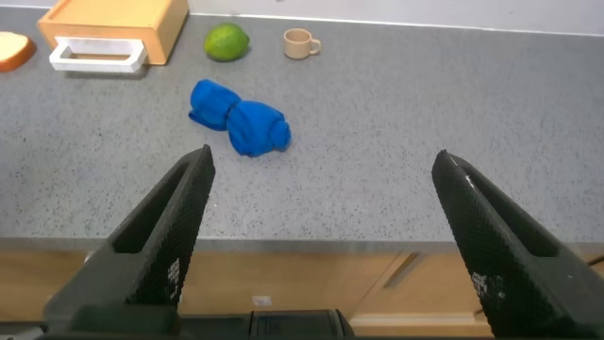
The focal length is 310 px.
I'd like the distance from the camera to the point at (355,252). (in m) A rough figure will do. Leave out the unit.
0.41
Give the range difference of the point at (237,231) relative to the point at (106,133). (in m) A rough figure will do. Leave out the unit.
-0.09
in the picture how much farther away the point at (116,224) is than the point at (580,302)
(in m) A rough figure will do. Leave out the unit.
0.32
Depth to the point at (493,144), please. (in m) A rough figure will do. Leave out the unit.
0.50
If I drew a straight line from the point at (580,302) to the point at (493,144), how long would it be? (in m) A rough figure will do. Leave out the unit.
0.52
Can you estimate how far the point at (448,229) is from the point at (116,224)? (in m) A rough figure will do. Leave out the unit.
0.43
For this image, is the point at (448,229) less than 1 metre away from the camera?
yes
